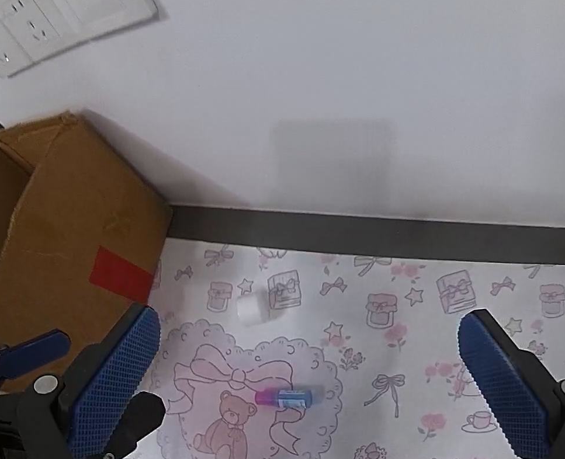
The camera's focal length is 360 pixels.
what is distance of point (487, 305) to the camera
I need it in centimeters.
32.2 cm from the camera.
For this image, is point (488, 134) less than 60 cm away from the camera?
Yes.
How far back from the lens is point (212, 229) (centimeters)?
Depth: 47.1 cm.
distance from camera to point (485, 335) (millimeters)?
It's 91 mm away.
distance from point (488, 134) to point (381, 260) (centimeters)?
18.1 cm
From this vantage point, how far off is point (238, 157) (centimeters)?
Depth: 36.5 cm.
